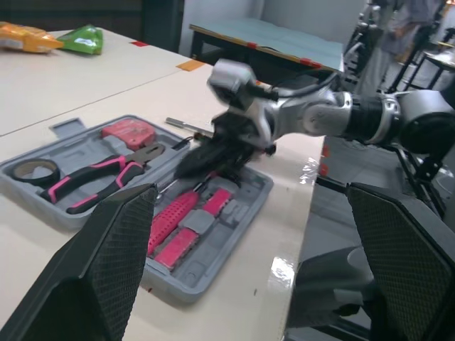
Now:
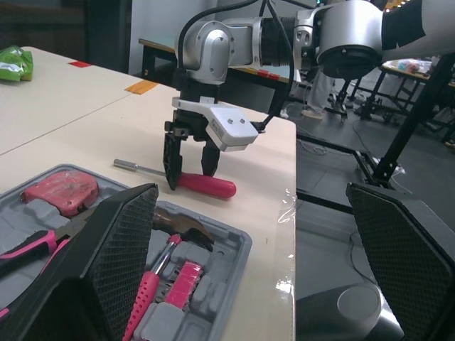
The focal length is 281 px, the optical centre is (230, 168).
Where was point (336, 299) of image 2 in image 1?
[346, 253]
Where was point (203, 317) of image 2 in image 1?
[228, 226]
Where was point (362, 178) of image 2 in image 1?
[402, 177]
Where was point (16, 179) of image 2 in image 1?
[94, 123]
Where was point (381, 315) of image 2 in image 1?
hidden
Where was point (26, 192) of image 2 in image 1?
[103, 130]
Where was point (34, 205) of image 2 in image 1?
[109, 139]
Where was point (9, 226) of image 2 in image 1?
[92, 151]
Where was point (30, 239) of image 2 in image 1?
[107, 159]
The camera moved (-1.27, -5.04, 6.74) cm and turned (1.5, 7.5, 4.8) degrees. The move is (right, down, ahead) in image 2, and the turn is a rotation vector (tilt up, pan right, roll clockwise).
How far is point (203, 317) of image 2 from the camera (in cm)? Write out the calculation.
Same point in image 1: (228, 226)
Lens distortion: small
Corrected for the turn = (228, 226) rotated by (-1.5, -7.5, -4.8) degrees = (196, 236)
Parallax in y = 236 − 317 = -81 px
Pixels from centre = 236 − 168 = 68 px
Depth = (focal length × move down − pixels from centre × move ahead) ÷ parallax = (281 × (-5.04) − 68 × 6.74) ÷ (-81) = (-1416.24 − 458.32) ÷ (-81) = -1874.56 ÷ (-81) = 23.1 cm
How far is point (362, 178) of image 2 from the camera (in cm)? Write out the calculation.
Same point in image 1: (402, 177)
Lens distortion: small
Corrected for the turn = (402, 177) rotated by (-1.5, -7.5, -4.8) degrees = (355, 172)
Parallax in x = 355 − 362 = -7 px, too small to triangulate
Depth ≈ 210.2 cm
